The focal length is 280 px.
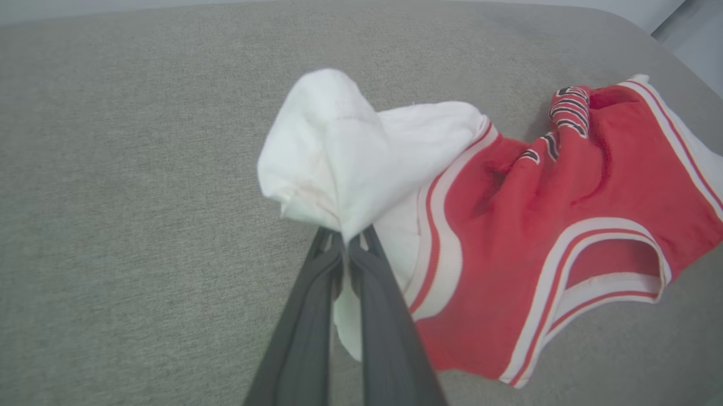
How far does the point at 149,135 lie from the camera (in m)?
0.198

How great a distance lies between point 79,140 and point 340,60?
216 mm

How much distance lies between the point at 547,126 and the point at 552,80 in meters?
0.079

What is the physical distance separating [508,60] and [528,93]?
0.180 ft

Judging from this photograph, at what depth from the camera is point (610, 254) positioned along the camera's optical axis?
19.4 centimetres

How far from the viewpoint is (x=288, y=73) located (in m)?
0.246

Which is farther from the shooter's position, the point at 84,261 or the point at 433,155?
the point at 84,261

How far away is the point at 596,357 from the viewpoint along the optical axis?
17.7 cm

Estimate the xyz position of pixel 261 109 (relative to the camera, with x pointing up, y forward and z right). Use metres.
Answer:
(0.068, 0.221, -0.077)

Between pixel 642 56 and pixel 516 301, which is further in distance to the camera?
pixel 642 56

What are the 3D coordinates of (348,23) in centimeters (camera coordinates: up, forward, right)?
(19.0, 30.5, -1.1)

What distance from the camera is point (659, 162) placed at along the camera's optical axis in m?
0.212

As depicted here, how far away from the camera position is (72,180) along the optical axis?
17.5cm

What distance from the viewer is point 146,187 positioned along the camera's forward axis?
0.588 feet

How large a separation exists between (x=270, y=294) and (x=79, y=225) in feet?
0.412

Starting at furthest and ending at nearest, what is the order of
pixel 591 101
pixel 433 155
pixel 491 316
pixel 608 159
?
pixel 591 101 → pixel 608 159 → pixel 491 316 → pixel 433 155

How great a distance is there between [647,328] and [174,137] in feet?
1.228

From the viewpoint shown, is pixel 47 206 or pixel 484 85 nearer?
pixel 47 206

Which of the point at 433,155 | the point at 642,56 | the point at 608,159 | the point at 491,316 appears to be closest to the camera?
the point at 433,155

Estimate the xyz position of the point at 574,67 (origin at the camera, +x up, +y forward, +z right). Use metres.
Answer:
(0.152, 0.319, 0.256)

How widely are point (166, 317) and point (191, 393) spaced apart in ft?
0.136

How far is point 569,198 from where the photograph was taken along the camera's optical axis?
18.6 centimetres

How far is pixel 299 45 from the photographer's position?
10.63 inches
